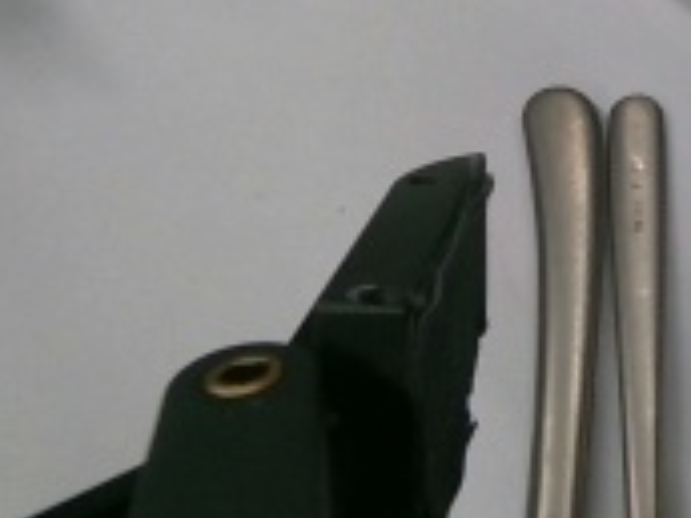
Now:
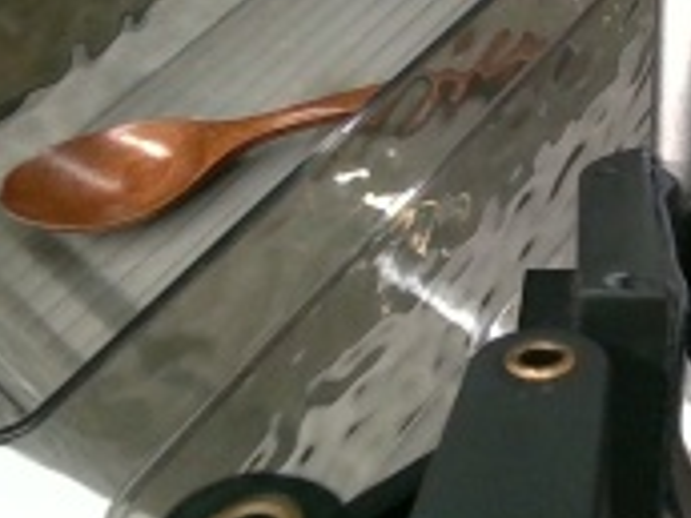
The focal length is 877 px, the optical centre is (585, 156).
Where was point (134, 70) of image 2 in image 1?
out of view
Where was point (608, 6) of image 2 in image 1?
out of view
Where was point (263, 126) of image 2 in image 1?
out of view
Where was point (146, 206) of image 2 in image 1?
out of view
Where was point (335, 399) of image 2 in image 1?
out of view
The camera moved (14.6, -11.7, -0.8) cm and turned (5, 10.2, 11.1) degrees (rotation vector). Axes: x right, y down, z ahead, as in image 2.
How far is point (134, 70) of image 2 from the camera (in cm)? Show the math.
Same point in image 1: out of view, so can't triangulate
Depth by eye ≈ 33.0 cm
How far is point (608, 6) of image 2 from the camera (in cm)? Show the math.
Same point in image 1: out of view, so can't triangulate
Depth by eye ≈ 23.4 cm
